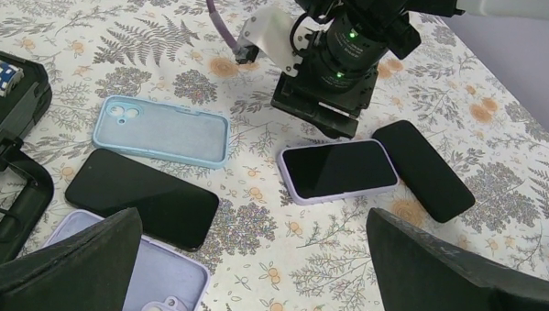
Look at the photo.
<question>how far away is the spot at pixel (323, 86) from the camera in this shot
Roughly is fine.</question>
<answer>Looks like 41 centimetres.</answer>
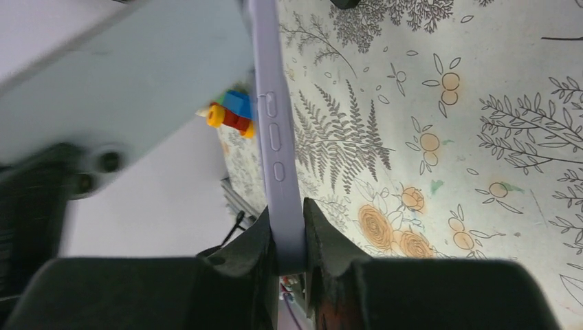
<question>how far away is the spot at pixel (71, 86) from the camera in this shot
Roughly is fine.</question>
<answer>Looks like 14 centimetres.</answer>
